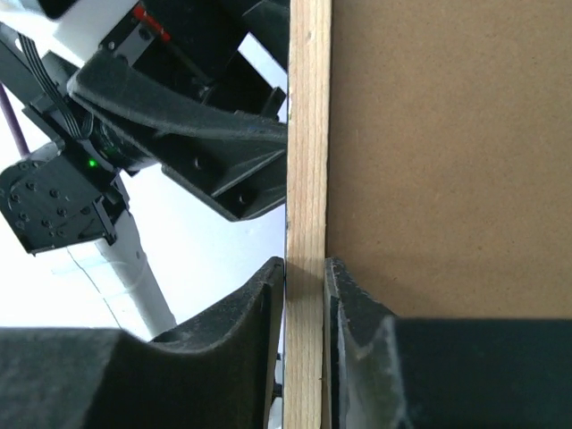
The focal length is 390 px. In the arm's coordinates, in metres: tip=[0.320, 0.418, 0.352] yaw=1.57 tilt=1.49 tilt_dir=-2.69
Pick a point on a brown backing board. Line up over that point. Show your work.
Brown backing board: at (515, 197)
Spot straight below the gripper: (398, 265)
Gap right in the picture: about 0.015 m
Gap up in the picture: about 0.027 m
Picture right, in the arm's axes = (cos(yaw), sin(yaw)) = (cos(1.57), sin(1.57)) = (0.001, 1.000)
Picture up, in the arm's axes = (-sin(yaw), cos(yaw)) = (-1.000, 0.001)
Move = gap right * picture right + gap up * picture up = 0.015 * (0.001, 1.000) + 0.027 * (-1.000, 0.001) = (-0.027, 0.015) m
Goal = tip + move = (0.320, 0.418) + (-0.027, 0.015) = (0.293, 0.433) m
Distance to move = sqrt((-0.027)^2 + 0.015^2) = 0.031 m
Lined up to begin with (within 0.02 m)? 0.031 >= 0.02, so no
